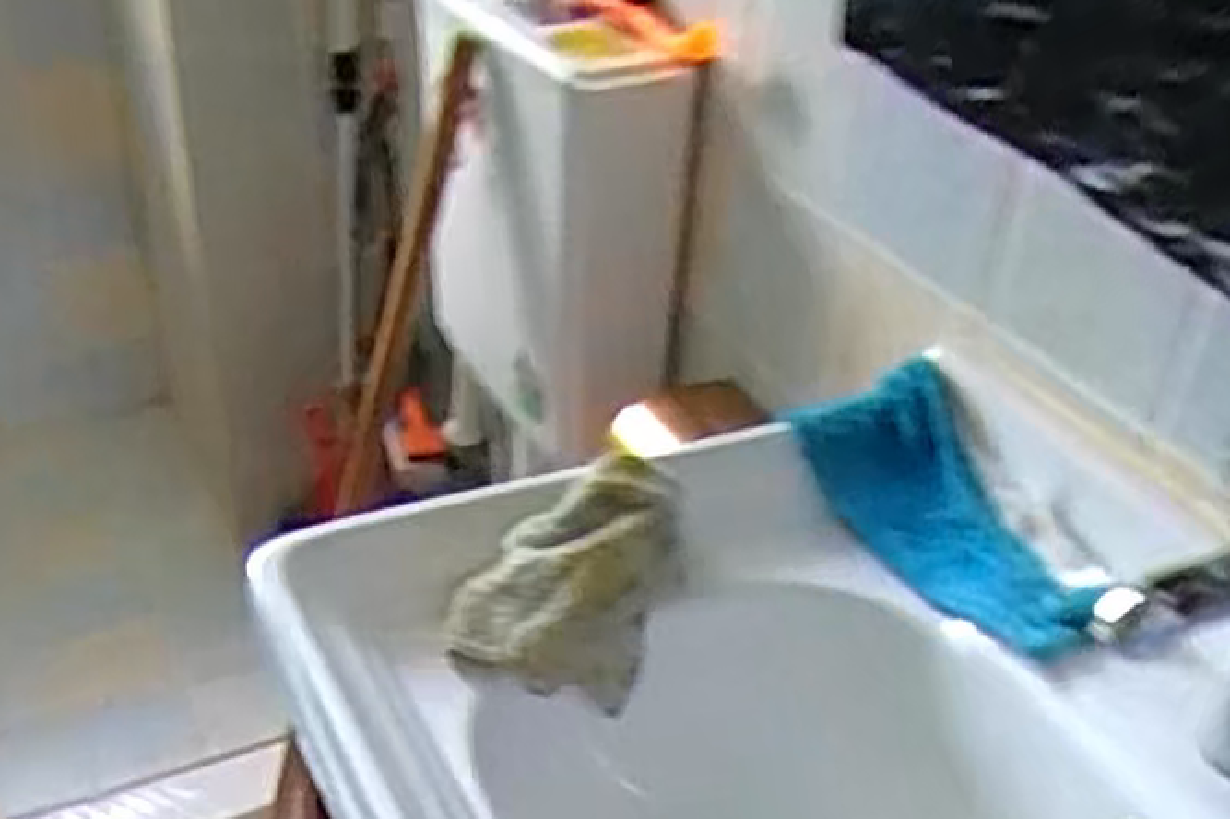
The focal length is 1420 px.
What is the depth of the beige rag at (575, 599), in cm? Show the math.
Endpoints: (621, 450), (530, 691)
Actual span ≈ 14.5 cm
Span in pixels = √((621 − 530)² + (691 − 450)²) = 258 px
Distance from the camera = focal length × actual span ÷ span in pixels = 1420 × 14.5 ÷ 258 = 79.8 cm
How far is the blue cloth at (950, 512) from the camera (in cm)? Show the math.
Endpoints: (857, 392), (1050, 664)
Actual span ≈ 19.8 cm
Span in pixels = √((1050 − 857)² + (664 − 392)²) = 334 px
Distance from the camera = focal length × actual span ÷ span in pixels = 1420 × 19.8 ÷ 334 = 84.2 cm
